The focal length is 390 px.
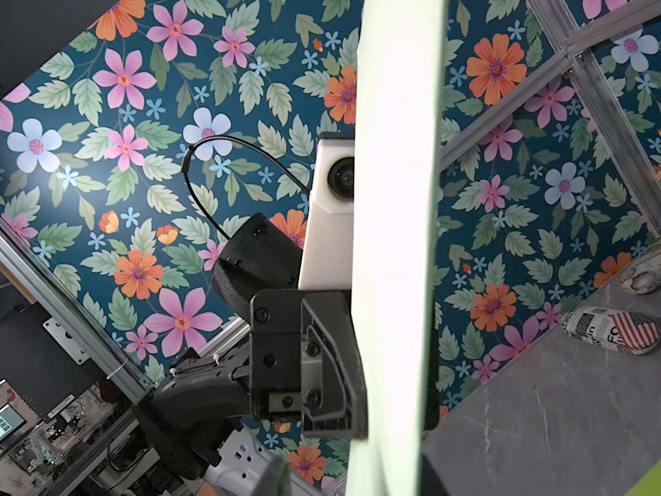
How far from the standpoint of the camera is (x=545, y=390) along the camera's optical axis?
0.67m

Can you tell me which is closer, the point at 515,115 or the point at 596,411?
the point at 596,411

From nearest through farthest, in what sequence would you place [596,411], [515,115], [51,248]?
[596,411]
[51,248]
[515,115]

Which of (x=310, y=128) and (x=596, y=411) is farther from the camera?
(x=310, y=128)

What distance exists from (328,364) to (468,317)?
751 millimetres

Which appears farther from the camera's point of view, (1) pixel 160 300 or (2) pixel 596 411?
(1) pixel 160 300

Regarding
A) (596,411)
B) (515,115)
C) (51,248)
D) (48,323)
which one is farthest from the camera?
(48,323)

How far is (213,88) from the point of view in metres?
0.72

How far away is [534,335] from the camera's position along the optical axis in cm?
84.6

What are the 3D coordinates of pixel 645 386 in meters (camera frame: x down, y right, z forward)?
(0.188, 0.456, 0.558)

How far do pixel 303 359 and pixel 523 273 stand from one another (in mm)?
784

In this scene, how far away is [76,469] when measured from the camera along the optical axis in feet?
2.65

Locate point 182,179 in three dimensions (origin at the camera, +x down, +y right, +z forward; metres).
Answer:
(-0.120, -0.274, 0.737)

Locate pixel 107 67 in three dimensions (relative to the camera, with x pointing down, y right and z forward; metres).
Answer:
(-0.296, -0.390, 0.696)

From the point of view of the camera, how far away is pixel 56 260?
0.73 metres

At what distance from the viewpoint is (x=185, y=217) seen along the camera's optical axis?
0.75 meters

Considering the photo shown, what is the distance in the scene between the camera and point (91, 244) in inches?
28.94

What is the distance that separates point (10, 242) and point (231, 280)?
61.9 cm

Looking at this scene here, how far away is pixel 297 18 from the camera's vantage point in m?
0.71

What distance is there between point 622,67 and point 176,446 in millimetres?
898

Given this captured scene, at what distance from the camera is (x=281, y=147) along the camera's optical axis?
2.445 ft

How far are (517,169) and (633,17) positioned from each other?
0.28m

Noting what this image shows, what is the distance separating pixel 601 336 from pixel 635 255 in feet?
1.05
